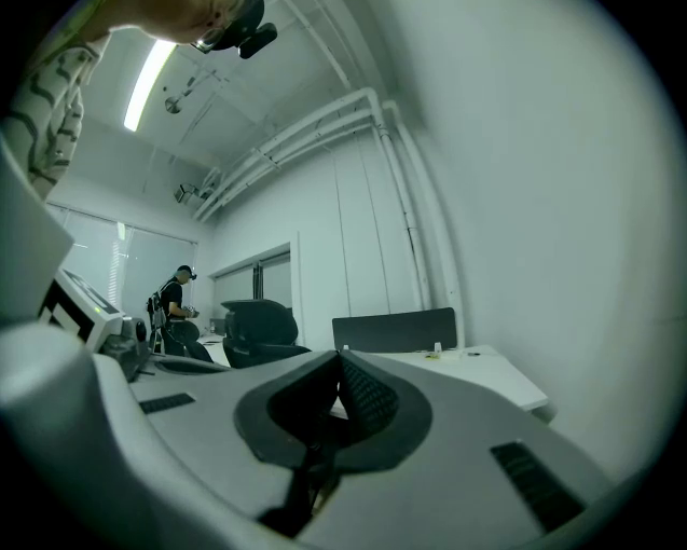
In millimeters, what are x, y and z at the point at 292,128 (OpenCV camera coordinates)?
(-491, -1419, 1228)

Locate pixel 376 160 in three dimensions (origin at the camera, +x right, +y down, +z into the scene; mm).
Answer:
(301, -1030, 1271)

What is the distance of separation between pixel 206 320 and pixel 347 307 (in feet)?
8.825

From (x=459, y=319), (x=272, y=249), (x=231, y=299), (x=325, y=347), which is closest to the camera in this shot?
(x=459, y=319)

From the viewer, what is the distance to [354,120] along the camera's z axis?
1.190m

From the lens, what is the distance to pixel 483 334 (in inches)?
31.70

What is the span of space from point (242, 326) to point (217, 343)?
5.384 ft

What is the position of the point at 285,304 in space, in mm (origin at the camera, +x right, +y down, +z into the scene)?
(-640, 328, 1727)

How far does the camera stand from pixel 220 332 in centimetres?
202.5

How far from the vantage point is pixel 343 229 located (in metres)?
1.338

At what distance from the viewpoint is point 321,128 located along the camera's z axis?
1275 mm

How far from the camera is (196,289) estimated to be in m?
2.234

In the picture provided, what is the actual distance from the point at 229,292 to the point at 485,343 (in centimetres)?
306.6

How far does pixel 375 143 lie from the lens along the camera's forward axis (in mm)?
1295

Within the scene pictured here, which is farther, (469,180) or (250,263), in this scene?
(250,263)

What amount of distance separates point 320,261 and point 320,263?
0.019 metres

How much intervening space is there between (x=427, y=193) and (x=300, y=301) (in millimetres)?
1336

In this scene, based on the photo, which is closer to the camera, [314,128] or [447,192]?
[447,192]

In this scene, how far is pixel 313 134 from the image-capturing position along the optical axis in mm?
1319

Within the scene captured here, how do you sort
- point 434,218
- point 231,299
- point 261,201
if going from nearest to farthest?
point 434,218 < point 261,201 < point 231,299

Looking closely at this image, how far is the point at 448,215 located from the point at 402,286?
59.9cm

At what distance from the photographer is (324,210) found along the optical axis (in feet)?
4.759

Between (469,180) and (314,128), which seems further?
(314,128)
